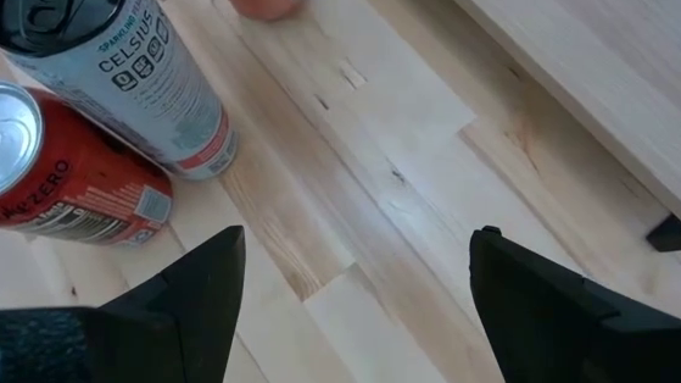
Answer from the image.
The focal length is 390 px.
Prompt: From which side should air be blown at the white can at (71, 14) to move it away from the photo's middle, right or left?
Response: right

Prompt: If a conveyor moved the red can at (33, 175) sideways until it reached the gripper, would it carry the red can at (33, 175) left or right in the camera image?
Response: right

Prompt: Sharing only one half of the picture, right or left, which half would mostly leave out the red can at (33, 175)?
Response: right

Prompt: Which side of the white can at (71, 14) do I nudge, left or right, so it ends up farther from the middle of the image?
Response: right

